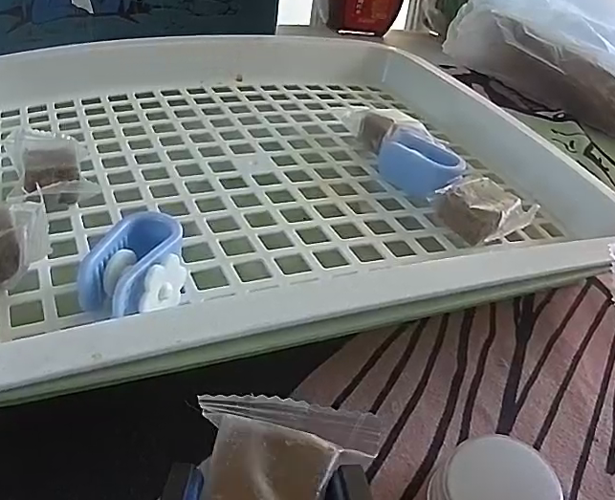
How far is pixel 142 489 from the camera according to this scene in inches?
5.60

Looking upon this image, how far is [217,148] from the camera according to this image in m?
0.284

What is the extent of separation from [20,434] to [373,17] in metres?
0.532

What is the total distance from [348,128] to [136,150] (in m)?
0.121

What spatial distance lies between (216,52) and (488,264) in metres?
0.238

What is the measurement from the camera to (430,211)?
26.3 cm

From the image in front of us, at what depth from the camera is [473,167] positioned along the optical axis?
1.033 feet

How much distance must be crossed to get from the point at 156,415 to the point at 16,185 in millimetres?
131

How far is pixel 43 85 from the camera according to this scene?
0.308 meters

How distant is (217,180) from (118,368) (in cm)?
13.8

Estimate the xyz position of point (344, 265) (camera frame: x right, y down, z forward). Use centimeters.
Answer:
(1.4, 0.6, 21.8)

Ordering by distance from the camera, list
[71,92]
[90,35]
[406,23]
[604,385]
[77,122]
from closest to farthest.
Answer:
[604,385] → [77,122] → [71,92] → [90,35] → [406,23]

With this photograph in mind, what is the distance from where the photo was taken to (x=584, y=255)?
0.683 feet

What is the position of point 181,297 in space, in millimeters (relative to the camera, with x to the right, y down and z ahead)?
(-38, 14, 176)

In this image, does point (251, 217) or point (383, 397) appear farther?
point (251, 217)

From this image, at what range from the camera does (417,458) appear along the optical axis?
0.166m

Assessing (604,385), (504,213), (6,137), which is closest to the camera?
(604,385)

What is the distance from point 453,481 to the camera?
14.8 centimetres

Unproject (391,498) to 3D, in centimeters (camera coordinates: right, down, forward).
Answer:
(2.5, 6.9, 15.3)

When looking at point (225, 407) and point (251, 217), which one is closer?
point (225, 407)

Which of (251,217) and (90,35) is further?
(90,35)

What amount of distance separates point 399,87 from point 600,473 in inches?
11.39

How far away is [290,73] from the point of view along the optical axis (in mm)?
378
